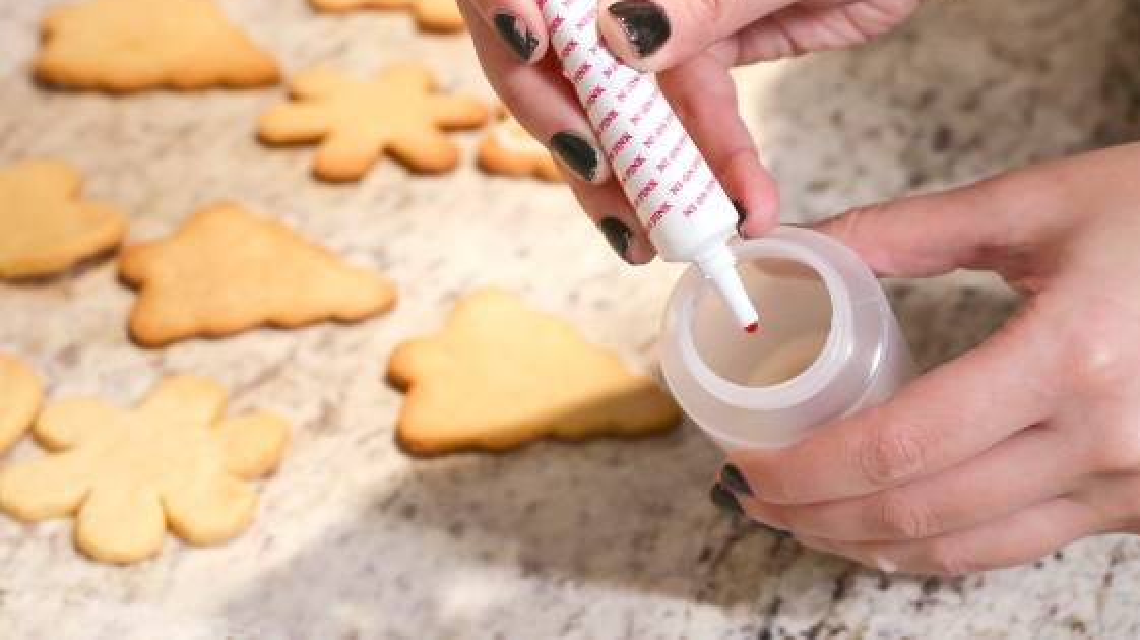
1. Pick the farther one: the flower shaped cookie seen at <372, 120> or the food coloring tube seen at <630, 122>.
the flower shaped cookie
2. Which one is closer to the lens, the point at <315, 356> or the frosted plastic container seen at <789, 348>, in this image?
the frosted plastic container seen at <789, 348>
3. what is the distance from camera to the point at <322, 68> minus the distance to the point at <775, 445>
17.9 cm
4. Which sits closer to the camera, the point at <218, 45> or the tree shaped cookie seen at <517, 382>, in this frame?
the tree shaped cookie seen at <517, 382>
